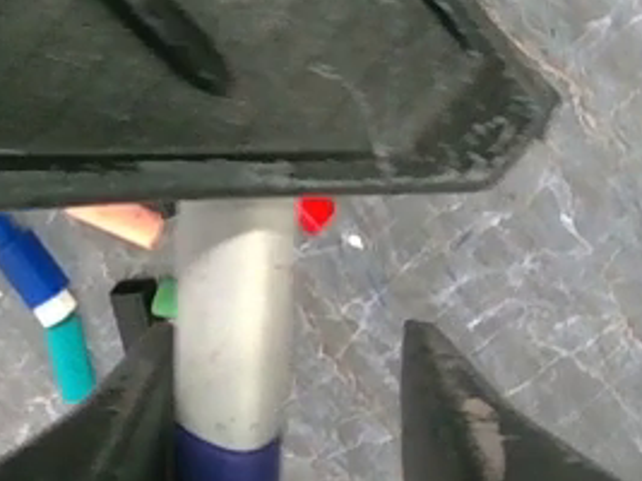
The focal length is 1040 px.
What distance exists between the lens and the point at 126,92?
9.1 centimetres

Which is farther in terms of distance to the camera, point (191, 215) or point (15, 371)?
point (15, 371)

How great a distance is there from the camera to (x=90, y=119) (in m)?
0.090

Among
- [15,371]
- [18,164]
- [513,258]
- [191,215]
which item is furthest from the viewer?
[15,371]

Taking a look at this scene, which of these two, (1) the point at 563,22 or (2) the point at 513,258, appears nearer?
(1) the point at 563,22

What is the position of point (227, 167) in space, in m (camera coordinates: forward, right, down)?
(0.096, -0.009, -0.007)

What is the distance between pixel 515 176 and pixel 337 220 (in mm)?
57

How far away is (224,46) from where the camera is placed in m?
0.093

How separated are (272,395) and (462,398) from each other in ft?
0.067

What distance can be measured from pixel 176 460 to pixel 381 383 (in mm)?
232

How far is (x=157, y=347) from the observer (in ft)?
0.425

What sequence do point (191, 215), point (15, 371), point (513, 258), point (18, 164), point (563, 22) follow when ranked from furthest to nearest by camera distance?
point (15, 371)
point (513, 258)
point (563, 22)
point (191, 215)
point (18, 164)

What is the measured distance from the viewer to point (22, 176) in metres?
0.087

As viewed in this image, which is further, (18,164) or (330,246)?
(330,246)

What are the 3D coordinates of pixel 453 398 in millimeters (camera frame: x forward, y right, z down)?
(112, 14, 17)

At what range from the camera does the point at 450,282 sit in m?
0.325

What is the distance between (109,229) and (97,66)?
251 millimetres

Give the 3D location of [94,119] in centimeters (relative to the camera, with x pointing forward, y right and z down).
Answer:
(9.0, -2.0, -1.1)

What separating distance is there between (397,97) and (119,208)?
0.241 m

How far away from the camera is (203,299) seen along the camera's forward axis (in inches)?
4.31

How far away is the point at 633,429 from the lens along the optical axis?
0.331m

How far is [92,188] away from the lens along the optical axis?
0.090 metres
